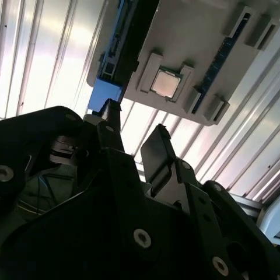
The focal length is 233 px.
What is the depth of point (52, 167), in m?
0.102
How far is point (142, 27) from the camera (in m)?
0.161
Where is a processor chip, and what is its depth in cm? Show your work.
Position in the image: (165, 83)
Edge pixels: (160, 95), (170, 73)
Apparent span = sqrt((170 - 160)^2 + (95 - 73)^2) = 24 px
Real span: about 3.3 cm
Distance = focal length * real span / apparent span = 233 * 3.3 / 24 = 32.0 cm
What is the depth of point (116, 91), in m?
0.180
